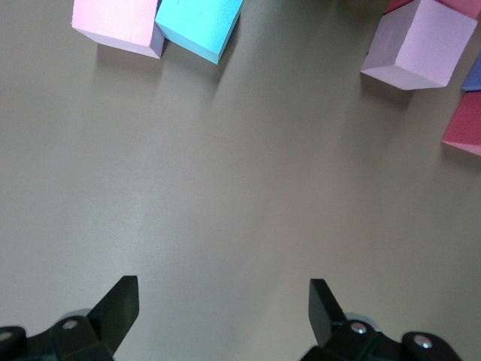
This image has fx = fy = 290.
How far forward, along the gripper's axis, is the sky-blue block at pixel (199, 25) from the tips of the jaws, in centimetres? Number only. 9.4
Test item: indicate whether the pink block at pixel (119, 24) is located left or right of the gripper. left
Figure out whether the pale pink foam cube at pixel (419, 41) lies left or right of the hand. right
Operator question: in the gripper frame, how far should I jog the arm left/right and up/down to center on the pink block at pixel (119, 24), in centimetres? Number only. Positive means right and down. [-9.1, -18.6]
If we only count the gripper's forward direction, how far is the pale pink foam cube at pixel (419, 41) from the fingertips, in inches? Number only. 4.5
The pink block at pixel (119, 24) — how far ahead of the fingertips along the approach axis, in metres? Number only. 0.089
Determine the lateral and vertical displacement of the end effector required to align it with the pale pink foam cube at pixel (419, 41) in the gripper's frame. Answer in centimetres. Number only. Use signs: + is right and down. [17.0, -18.1]
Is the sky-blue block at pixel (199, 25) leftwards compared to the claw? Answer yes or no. Yes.
